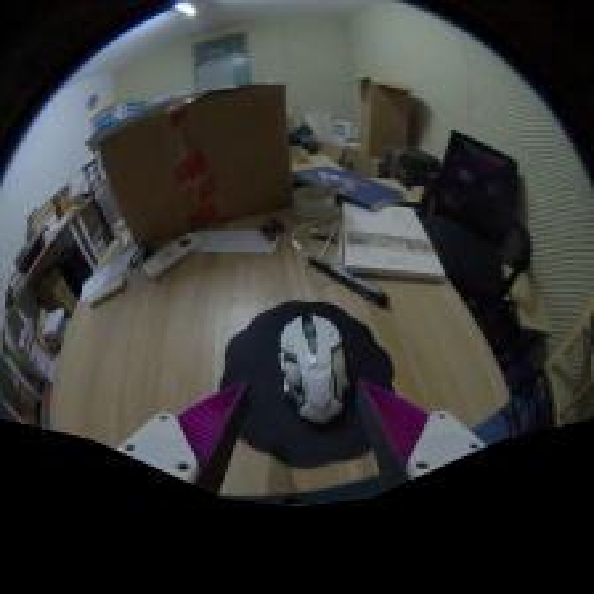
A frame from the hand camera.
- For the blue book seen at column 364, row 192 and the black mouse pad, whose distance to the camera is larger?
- the blue book
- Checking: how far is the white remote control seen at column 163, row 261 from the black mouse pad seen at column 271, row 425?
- 14.4 inches
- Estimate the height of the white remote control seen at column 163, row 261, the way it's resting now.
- 0.7 inches
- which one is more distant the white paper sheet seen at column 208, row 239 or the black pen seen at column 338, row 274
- the white paper sheet
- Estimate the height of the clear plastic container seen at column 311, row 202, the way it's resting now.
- 1.8 inches
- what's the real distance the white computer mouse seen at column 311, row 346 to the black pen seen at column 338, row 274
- 5.8 inches
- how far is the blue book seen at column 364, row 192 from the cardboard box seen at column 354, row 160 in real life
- 77.1 inches
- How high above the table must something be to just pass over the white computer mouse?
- 1.8 inches
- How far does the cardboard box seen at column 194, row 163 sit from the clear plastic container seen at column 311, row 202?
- 10.2 inches
